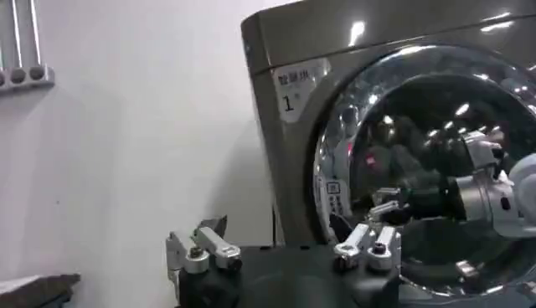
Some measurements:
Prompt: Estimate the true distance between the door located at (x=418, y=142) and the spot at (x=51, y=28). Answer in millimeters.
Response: They're about 1832 millimeters apart.

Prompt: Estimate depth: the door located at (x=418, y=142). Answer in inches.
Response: Roughly 23.4 inches from the viewpoint.

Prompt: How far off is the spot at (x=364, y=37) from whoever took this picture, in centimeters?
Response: Maybe 58.3 centimeters.

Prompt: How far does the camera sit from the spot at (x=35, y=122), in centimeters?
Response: I'd estimate 142.3 centimeters.

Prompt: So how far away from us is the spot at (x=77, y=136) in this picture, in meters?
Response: It's roughly 1.404 meters from the lens.

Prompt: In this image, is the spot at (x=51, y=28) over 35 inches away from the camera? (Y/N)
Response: Y

